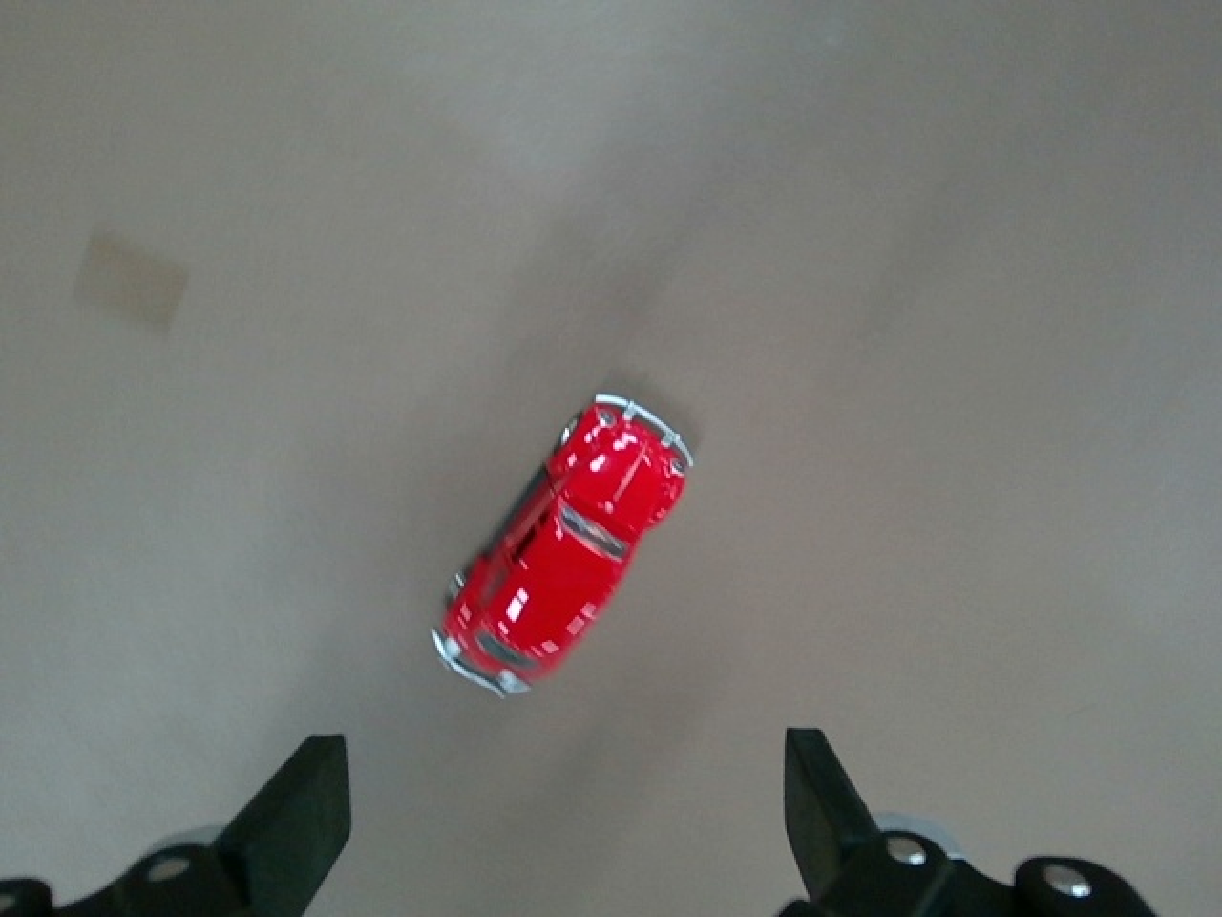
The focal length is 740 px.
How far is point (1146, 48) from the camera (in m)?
0.266
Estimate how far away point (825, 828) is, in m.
0.117
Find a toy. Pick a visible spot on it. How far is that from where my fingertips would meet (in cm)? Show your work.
Where the fingertips would meet: pixel (570, 746), depth ≈ 16.4 cm
Toy: pixel (566, 547), depth ≈ 24.1 cm
Ahead = object depth − fingertip depth = 24.1 − 16.4 = 7.7 cm
Right of the fingertips ≈ -0.6 cm
Down from the fingertips ≈ -3.6 cm
Straight-line distance = √(ahead² + right² + down²) = √(7.7² + (-0.6)² + (-3.6)²) = 8.5 cm
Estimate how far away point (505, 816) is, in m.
0.298
